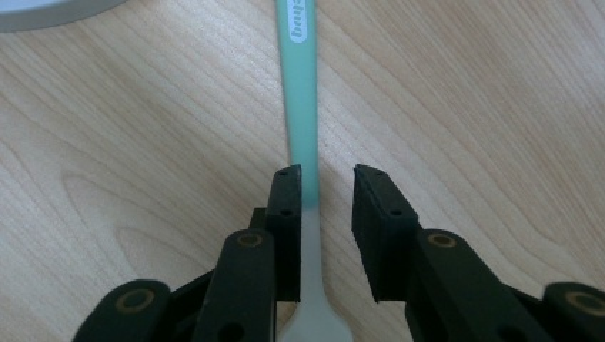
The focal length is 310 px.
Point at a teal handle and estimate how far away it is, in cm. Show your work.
Location: (297, 30)
Opposite edges: (286, 103), (315, 101)
Apparent span = √((315 - 286)² + (103 - 101)²) = 29 px
Actual span ≈ 1.2 cm
Distance = focal length × actual span / apparent span = 310 × 1.2 / 29 = 12.8 cm
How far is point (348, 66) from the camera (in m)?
0.127
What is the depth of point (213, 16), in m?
0.121
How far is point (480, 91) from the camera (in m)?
0.133
